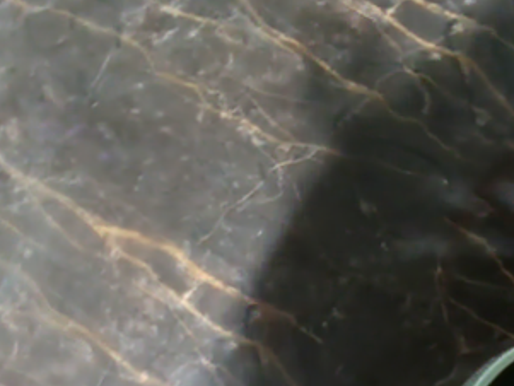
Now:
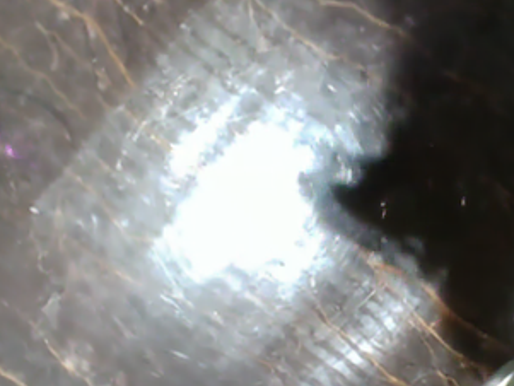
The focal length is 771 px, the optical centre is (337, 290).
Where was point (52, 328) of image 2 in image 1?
out of view
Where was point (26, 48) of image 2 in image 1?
out of view
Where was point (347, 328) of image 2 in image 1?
out of view
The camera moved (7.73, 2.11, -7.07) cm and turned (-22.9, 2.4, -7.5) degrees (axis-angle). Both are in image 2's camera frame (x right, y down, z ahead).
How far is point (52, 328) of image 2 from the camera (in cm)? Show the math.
In image 1: out of view, so can't triangulate
Depth by eye ≈ 39.8 cm
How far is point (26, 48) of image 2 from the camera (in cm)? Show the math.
In image 1: out of view, so can't triangulate
Depth by eye ≈ 36.3 cm
